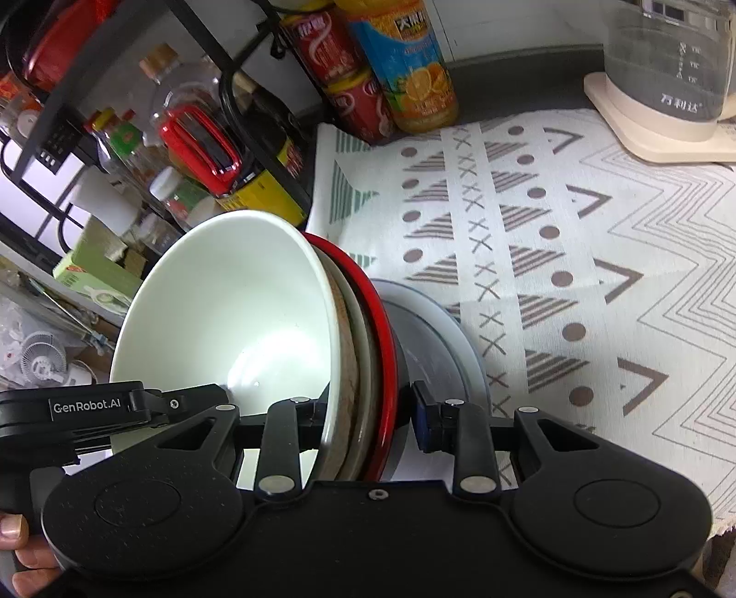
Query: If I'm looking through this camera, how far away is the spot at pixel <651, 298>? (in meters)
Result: Maybe 0.197 meters.
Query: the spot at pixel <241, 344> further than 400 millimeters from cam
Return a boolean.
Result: false
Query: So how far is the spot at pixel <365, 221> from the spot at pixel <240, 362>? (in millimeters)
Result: I'd say 205 millimeters.
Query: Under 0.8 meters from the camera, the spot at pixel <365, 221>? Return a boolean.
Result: true
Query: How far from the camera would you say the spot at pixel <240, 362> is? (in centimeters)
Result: Somewhere near 17.6 centimeters.
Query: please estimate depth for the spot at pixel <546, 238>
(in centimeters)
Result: Somewhere near 25.2 centimeters.
